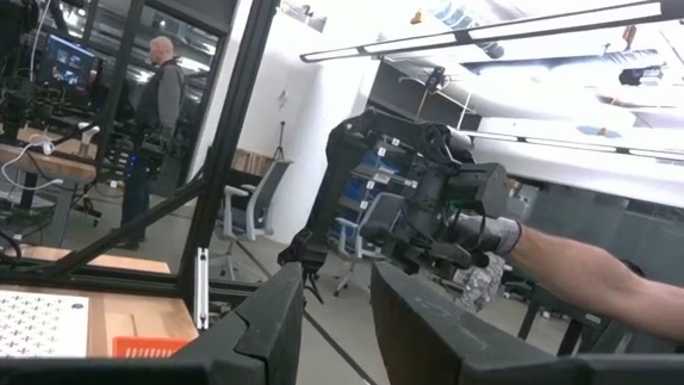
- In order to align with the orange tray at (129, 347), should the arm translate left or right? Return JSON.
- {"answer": "left"}
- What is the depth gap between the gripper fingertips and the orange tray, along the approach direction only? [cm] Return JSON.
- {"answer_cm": 28.1}
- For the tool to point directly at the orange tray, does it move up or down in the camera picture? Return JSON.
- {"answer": "down"}
